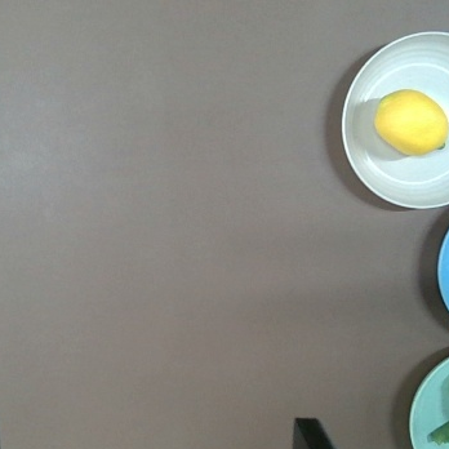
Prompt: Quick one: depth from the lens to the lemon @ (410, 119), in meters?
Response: 0.529 m

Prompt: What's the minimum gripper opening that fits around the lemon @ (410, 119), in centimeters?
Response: 8.3 cm

